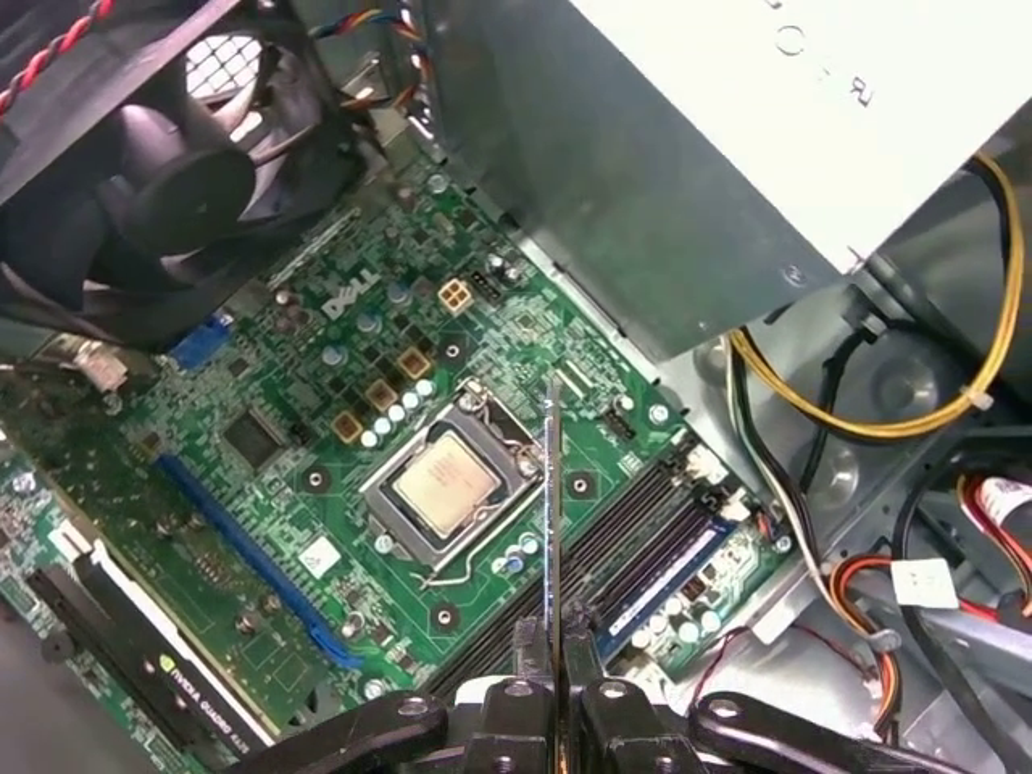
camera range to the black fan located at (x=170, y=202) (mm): 155
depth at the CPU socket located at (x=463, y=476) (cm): 25.2
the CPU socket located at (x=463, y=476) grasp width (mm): 47
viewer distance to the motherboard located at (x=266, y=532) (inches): 10.0
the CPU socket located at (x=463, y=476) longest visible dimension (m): 0.066
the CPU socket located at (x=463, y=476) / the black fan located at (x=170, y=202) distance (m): 0.140
